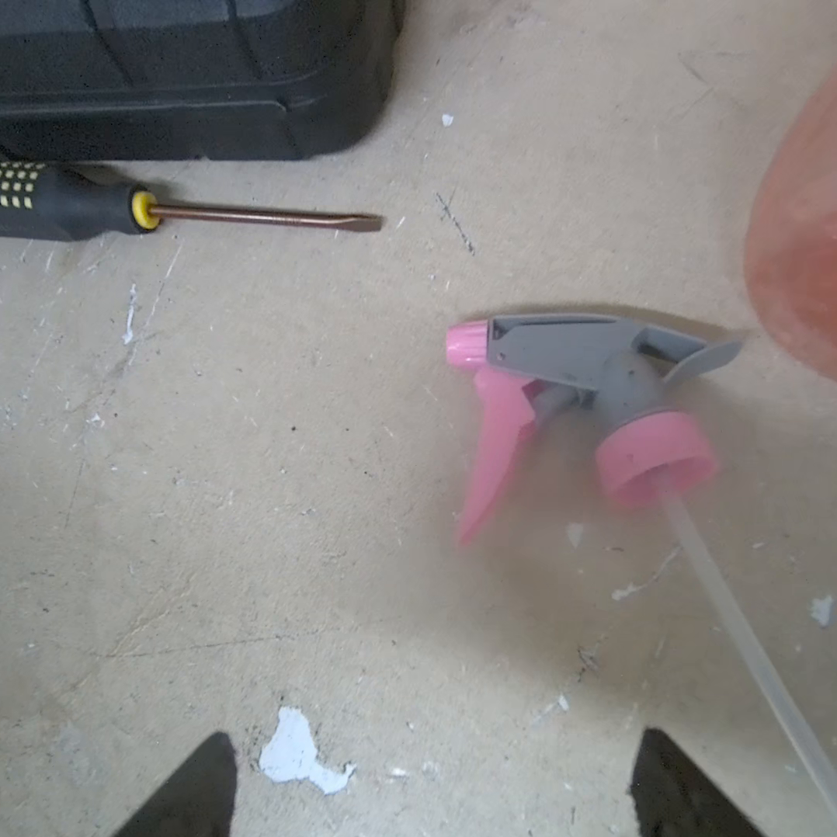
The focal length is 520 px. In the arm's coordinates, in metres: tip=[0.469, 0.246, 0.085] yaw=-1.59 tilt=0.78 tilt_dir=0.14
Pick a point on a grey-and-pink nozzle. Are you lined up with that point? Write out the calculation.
Grey-and-pink nozzle: at (545, 363)
Going straight down, the gripper lands at: (470, 712)
Error right in the picture ≈ 0.028 m
Error up in the picture ≈ 0.099 m
Picture right, in the arm's axes = (cos(yaw), sin(yaw)) = (cos(-1.59), sin(-1.59)) = (-0.019, -1.000)
Picture up, in the arm's axes = (-sin(yaw), cos(yaw)) = (1.000, -0.019)
Move = error right · picture right + error up · picture up = 0.028 · (-0.019, -1.000) + 0.099 · (1.000, -0.019) = (0.098, -0.030) m
Goal = tip + move = (0.469, 0.246) + (0.098, -0.030) = (0.567, 0.216) m
Distance to move = √(0.098² + (-0.030)²) = 0.102 m
Lined up (within 0.02 m)? 0.102 ≥ 0.02, so no
